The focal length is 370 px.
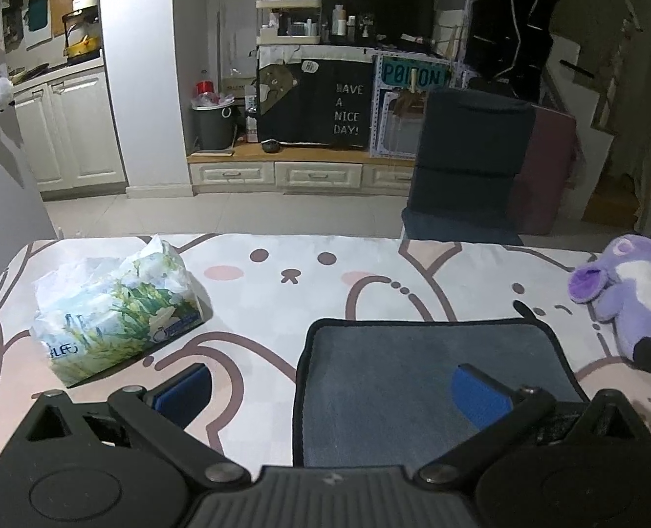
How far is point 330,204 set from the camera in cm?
202.8

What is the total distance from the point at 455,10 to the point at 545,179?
104.7 cm

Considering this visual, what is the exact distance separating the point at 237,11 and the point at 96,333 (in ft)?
7.232

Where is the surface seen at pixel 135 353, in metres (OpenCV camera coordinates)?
(-0.198, 0.090, 0.334)

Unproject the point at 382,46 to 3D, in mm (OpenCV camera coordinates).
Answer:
(305, -1187, 1714)

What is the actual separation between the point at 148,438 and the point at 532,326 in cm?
42.5

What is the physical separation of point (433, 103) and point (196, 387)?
1012 mm

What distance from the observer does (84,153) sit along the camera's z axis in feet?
6.163

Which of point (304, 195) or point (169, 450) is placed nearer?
point (169, 450)

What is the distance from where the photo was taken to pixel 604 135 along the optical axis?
171.4cm

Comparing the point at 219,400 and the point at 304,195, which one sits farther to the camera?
the point at 304,195

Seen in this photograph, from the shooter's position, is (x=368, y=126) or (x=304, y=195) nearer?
(x=368, y=126)

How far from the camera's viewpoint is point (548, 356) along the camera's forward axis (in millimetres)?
344

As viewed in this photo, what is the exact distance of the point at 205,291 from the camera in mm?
422

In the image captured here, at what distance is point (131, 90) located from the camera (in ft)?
5.390

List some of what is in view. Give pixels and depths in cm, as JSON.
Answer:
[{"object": "dark chair", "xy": [470, 165], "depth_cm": 107.1}, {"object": "tissue pack", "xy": [118, 311], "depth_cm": 30.4}, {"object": "dark grey towel", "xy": [411, 365], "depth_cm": 34.2}]

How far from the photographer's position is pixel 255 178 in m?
2.033

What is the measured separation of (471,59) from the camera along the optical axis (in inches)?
59.87
